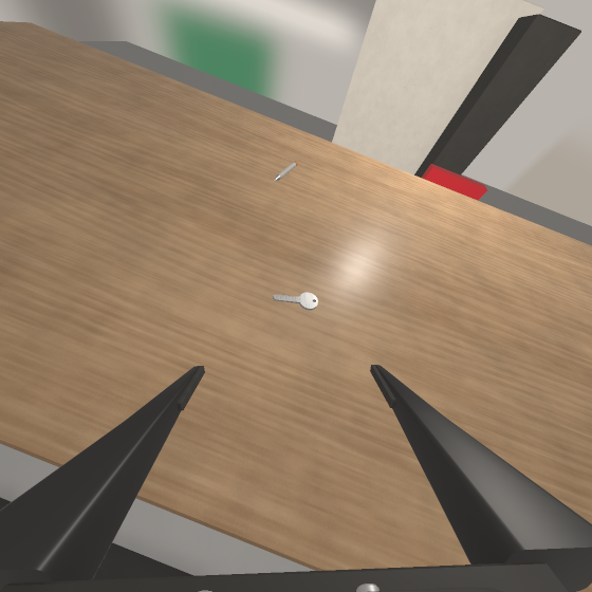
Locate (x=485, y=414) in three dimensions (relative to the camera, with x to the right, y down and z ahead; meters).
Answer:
(0.188, 0.118, 0.202)

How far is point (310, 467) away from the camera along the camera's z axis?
14.9 centimetres

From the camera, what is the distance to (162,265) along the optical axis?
21.6cm

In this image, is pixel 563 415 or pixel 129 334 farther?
pixel 563 415

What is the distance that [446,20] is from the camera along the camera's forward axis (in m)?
1.18

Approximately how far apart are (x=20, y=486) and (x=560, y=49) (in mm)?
2887

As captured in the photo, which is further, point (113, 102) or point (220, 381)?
point (113, 102)

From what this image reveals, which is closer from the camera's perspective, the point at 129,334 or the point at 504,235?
the point at 129,334

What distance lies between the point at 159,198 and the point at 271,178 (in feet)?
0.60

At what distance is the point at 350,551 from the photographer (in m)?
0.13

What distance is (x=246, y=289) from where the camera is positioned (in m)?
0.22

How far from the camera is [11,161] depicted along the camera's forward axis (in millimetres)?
250

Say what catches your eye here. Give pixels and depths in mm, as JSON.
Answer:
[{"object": "key", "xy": [302, 300], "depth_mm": 226}, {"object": "pen", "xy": [285, 171], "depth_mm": 373}]

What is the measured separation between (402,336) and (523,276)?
32.9cm

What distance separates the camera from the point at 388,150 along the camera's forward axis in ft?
5.59

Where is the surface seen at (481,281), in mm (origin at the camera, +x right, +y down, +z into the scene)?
(299, -23, 329)

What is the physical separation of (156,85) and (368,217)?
598mm

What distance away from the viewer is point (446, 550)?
0.461ft
